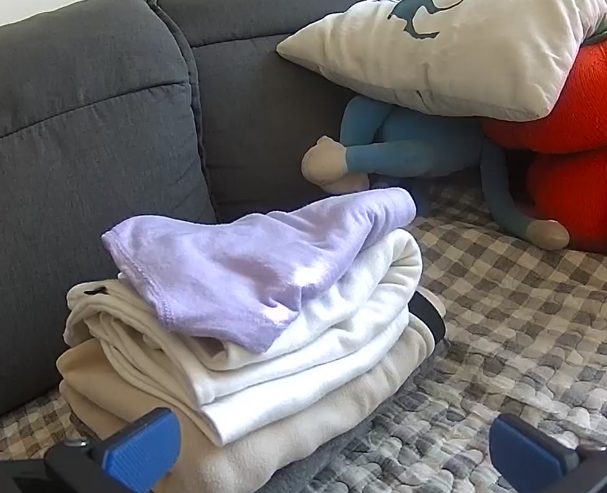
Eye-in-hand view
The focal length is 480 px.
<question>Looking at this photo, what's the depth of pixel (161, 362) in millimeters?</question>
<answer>232</answer>
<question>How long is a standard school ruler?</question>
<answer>About 30 centimetres</answer>
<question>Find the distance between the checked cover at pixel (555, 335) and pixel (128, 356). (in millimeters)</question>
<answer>318</answer>
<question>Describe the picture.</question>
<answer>A pile of folded clothes sits on a checked sofa cover, with a white pillow and blue and red soft toys behind it.</answer>
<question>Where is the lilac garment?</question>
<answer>The lilac garment is on top of a stack of folded clothes.</answer>
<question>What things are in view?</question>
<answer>Folded clothes, a sofa, a checked cover, a pillow, soft toys and blue gripper tips</answer>
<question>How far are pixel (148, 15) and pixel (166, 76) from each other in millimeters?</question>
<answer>115</answer>
